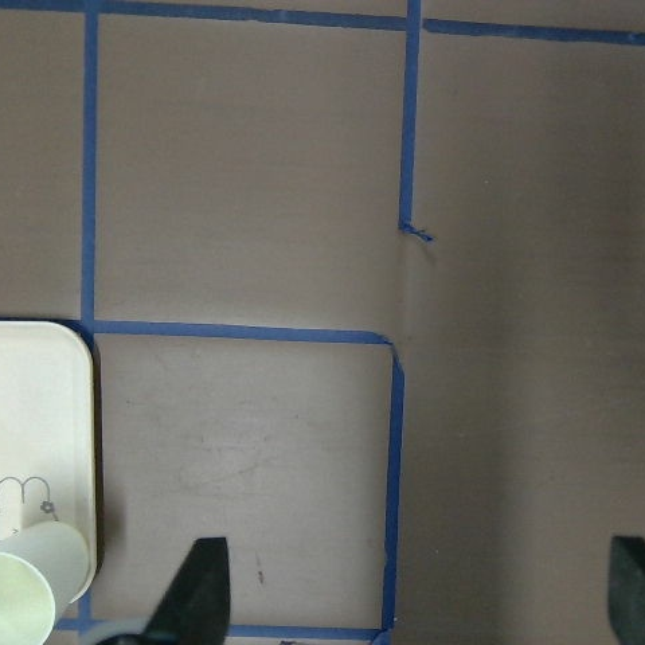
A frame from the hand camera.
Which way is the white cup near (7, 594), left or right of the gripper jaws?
Left for the white cup near (7, 594).
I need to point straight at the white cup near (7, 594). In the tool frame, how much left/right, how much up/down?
It's 27.2 centimetres left and 16.0 centimetres down in the gripper's frame.
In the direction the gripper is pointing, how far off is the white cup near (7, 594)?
About 25.9 centimetres, forward only.
